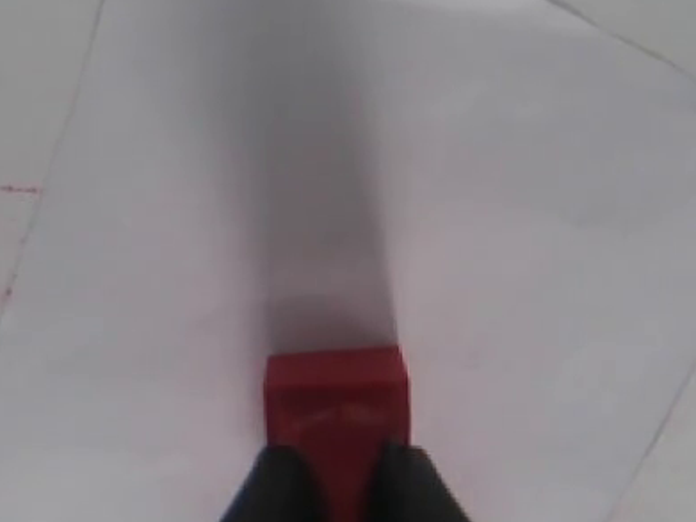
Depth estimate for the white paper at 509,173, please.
12.9 centimeters

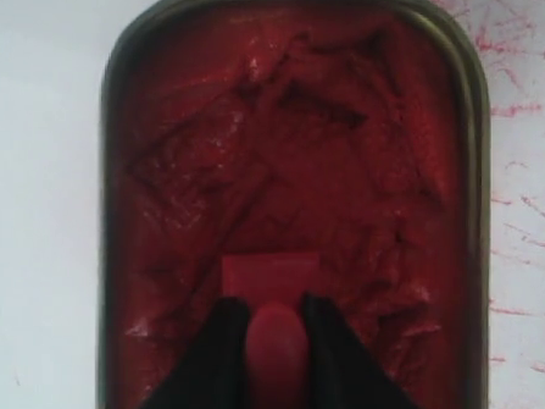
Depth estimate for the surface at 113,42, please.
16.3 centimeters

